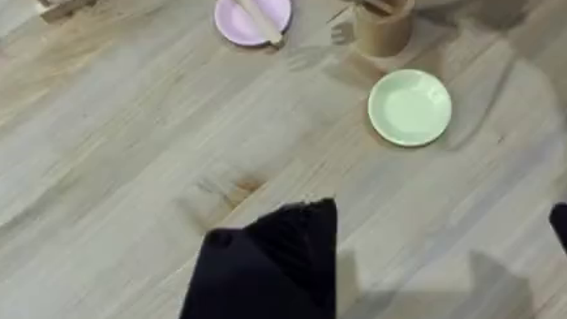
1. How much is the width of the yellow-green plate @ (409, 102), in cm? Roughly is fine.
Roughly 8 centimetres.
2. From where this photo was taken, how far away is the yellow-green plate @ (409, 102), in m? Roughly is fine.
Roughly 0.46 metres.
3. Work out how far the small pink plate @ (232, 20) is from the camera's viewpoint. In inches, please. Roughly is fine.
Roughly 19 inches.
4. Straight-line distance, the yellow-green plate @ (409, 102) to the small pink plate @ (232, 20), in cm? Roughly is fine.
Roughly 20 centimetres.
